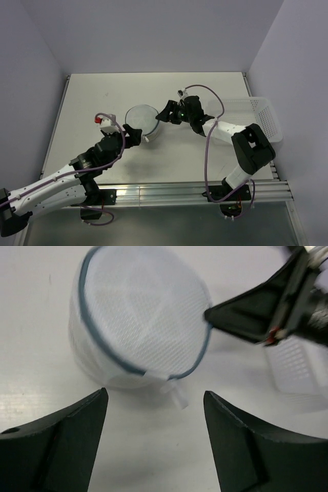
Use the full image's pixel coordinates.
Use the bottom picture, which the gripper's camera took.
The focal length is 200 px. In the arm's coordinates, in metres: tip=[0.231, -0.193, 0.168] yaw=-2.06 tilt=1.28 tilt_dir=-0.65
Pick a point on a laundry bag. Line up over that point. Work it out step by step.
Laundry bag: at (141, 317)
Where the gripper would land: (107, 417)
Offset right in the image: about -0.008 m, after correcting for the viewing angle (in raw pixels, the point is right of the landing spot)
Offset up in the image: about 0.075 m
Image right, in the arm's axes = (cos(yaw), sin(yaw)) = (cos(-2.06), sin(-2.06)) = (-0.470, -0.883)
Image up, in the arm's axes = (-sin(yaw), cos(yaw)) = (0.883, -0.470)
Move = offset right * image right + offset up * image up = -0.008 * (-0.470, -0.883) + 0.075 * (0.883, -0.470) = (0.070, -0.028) m
Goal = tip + move = (0.231, -0.193) + (0.070, -0.028) = (0.301, -0.221) m
Distance to move = sqrt(0.070^2 + (-0.028)^2) = 0.075 m
Lined up before the move (within 0.02 m)? 0.075 >= 0.02, so no
